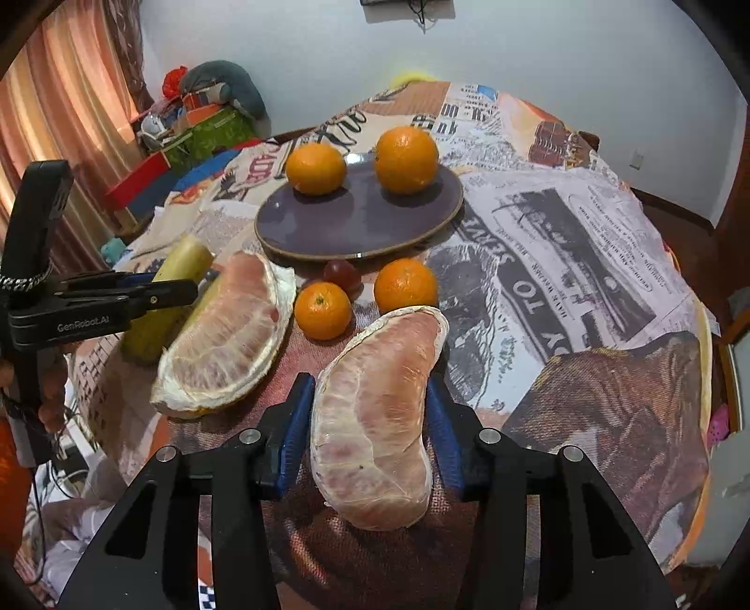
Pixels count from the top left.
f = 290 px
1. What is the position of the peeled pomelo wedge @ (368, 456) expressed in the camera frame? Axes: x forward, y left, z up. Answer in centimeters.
[8.7, -0.1, -4.7]
